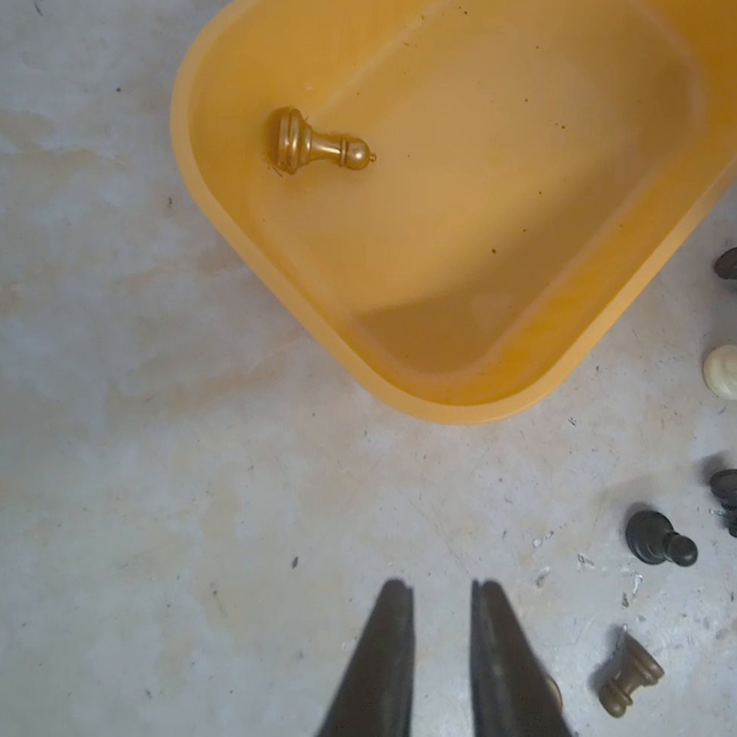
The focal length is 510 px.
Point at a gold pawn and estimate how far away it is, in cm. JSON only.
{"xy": [302, 146], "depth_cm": 21.6}
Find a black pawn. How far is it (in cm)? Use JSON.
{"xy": [653, 538], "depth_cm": 21.2}
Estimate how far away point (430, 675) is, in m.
0.203
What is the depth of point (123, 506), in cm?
20.0
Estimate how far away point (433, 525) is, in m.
0.213
